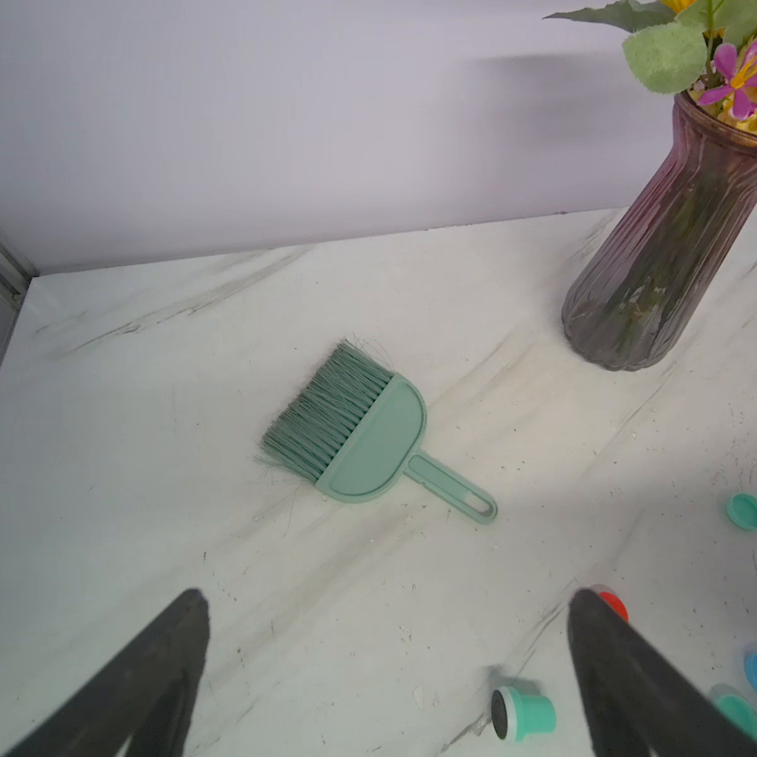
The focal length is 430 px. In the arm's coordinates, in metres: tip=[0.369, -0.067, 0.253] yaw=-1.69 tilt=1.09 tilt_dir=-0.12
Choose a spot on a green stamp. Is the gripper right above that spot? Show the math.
Green stamp: at (522, 714)
Spot straight below the gripper: (393, 669)
Gap right in the picture ≈ 0.076 m
Gap up in the picture ≈ -0.022 m
Picture right, in the arm's axes = (cos(yaw), sin(yaw)) = (cos(-1.69), sin(-1.69)) = (-0.119, -0.993)
Picture up, in the arm's axes = (-sin(yaw), cos(yaw)) = (0.993, -0.119)
Move = gap right * picture right + gap up * picture up = 0.076 * (-0.119, -0.993) + (-0.022) * (0.993, -0.119) = (-0.031, -0.073) m
Goal = tip + move = (0.369, -0.067) + (-0.031, -0.073) = (0.338, -0.140) m
Length of the move = sqrt((-0.031)^2 + (-0.073)^2) = 0.079 m
Lined up (within 0.02 m)? 0.079 >= 0.02, so no
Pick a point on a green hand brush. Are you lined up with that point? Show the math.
Green hand brush: at (361, 440)
Spot straight below the gripper: (393, 669)
Gap right in the picture ≈ -0.028 m
Gap up in the picture ≈ 0.153 m
Picture right, in the arm's axes = (cos(yaw), sin(yaw)) = (cos(-1.69), sin(-1.69)) = (-0.119, -0.993)
Picture up, in the arm's axes = (-sin(yaw), cos(yaw)) = (0.993, -0.119)
Move = gap right * picture right + gap up * picture up = -0.028 * (-0.119, -0.993) + 0.153 * (0.993, -0.119) = (0.155, 0.010) m
Goal = tip + move = (0.369, -0.067) + (0.155, 0.010) = (0.524, -0.057) m
Length of the move = sqrt(0.155^2 + 0.010^2) = 0.155 m
Lined up (within 0.02 m)? 0.155 >= 0.02, so no
